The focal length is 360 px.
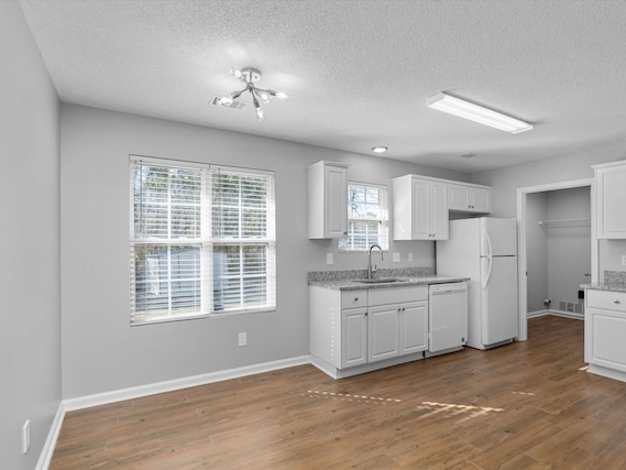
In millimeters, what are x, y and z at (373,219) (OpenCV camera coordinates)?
(799, -202, 4679)

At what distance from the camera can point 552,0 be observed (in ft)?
5.64

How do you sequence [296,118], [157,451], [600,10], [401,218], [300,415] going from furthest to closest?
[401,218]
[296,118]
[300,415]
[157,451]
[600,10]

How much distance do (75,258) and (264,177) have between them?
188 cm

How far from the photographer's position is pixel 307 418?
2.77m

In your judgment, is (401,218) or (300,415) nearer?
(300,415)

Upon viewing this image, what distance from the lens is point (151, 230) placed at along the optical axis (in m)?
3.32

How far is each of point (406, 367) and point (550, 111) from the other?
288cm

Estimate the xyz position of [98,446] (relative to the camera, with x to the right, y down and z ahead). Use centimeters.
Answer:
(-143, 141, 242)

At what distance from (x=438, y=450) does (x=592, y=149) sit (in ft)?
13.2

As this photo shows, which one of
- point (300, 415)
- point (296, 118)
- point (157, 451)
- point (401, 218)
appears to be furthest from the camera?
point (401, 218)

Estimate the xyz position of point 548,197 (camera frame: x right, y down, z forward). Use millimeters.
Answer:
(4352, -691, 6490)

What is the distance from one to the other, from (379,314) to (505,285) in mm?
2114

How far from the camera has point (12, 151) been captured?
5.48ft

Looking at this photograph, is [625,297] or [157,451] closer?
[157,451]

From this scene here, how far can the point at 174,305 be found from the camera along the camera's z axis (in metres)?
3.39

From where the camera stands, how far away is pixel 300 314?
405 cm

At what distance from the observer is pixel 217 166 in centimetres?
362

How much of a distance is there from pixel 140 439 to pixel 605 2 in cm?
375

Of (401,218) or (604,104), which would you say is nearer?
(604,104)

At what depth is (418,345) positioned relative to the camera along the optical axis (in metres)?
4.10

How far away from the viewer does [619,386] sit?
10.7 feet

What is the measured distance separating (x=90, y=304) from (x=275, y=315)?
170cm
